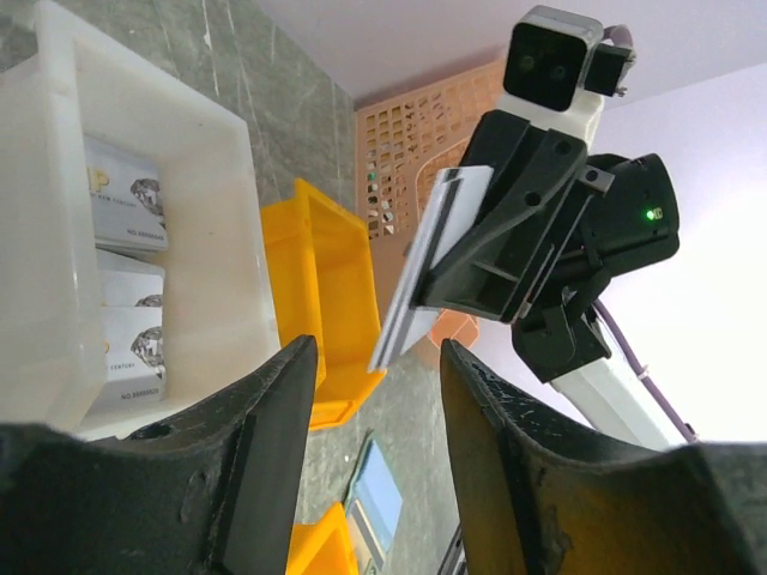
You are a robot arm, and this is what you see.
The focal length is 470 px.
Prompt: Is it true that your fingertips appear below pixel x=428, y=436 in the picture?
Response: No.

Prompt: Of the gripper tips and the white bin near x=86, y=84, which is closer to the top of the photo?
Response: The white bin near x=86, y=84.

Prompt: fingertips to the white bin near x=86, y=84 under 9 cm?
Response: No.

